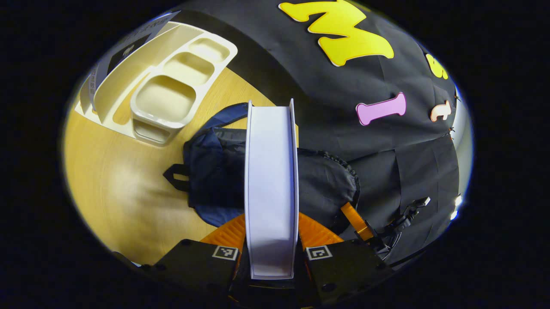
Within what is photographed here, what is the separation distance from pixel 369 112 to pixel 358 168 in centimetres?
39.2

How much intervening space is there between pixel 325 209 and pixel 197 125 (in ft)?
1.255

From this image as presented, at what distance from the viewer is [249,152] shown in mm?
101

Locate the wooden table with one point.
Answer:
(111, 188)

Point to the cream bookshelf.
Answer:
(167, 86)

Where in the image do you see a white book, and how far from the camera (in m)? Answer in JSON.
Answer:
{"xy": [270, 188], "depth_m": 0.095}

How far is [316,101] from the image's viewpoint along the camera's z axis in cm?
51.5

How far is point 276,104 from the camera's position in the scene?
58.1cm

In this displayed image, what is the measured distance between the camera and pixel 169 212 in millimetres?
194

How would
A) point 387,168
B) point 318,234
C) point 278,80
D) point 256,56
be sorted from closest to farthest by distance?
1. point 318,234
2. point 256,56
3. point 278,80
4. point 387,168

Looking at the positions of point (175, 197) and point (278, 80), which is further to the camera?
point (278, 80)

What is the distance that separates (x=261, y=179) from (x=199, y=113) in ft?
0.998

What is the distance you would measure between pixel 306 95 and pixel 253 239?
22.10 inches

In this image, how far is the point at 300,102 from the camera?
53.8 cm

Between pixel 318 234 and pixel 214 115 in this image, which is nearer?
pixel 318 234

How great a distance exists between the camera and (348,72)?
0.348 metres

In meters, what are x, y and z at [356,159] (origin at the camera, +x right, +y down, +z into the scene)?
(0.524, 0.019, 0.751)

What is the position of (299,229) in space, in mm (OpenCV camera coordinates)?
(21, 70, 98)

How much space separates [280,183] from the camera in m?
0.096

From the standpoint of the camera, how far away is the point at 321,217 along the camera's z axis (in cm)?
27.6
